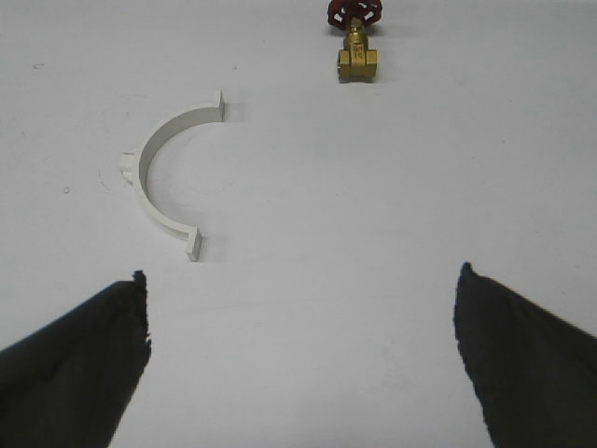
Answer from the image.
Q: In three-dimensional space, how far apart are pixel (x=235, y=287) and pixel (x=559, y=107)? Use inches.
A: 13.1 inches
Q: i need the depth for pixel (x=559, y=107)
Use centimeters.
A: 42.2 centimeters
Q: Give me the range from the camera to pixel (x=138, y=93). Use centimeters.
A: 42.4 centimeters
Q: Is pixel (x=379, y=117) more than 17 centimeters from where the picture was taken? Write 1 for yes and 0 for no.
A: 1
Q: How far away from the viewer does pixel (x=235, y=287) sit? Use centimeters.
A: 34.7 centimeters
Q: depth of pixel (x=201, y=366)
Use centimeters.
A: 32.2 centimeters
